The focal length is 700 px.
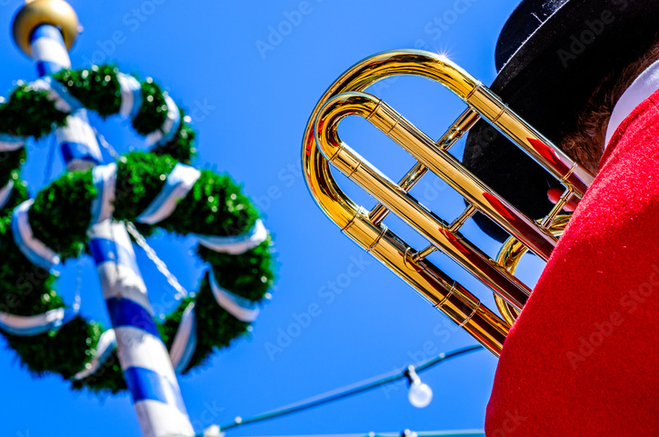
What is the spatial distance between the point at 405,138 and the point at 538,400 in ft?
2.56

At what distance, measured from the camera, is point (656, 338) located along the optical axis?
87 cm

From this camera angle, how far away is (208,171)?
390 cm

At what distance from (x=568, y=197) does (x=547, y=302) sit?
0.69 m

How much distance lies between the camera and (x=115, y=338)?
3.63 metres

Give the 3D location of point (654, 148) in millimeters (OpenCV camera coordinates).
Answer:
(441, -95, 930)

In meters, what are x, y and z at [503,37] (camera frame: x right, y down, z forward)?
(0.45, -0.47, 1.80)

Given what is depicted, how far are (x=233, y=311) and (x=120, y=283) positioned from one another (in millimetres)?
624

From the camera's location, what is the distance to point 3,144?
14.4 ft

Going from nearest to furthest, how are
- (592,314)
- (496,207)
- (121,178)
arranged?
(592,314)
(496,207)
(121,178)

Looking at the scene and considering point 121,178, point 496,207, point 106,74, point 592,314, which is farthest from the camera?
point 106,74

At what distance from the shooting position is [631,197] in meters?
0.92

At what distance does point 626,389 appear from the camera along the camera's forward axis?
0.88m

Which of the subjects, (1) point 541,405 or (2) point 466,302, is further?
(2) point 466,302

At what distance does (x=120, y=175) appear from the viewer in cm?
372

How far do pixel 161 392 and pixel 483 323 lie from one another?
211 cm

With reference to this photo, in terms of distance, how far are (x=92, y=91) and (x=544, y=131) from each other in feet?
11.2

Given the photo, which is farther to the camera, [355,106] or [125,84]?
[125,84]

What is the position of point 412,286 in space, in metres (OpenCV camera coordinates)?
(0.20, 0.16, 1.67)

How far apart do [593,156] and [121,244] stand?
295cm

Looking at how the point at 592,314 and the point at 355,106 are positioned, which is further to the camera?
the point at 355,106

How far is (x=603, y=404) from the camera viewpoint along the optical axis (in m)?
0.89

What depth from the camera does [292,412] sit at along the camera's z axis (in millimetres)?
3732
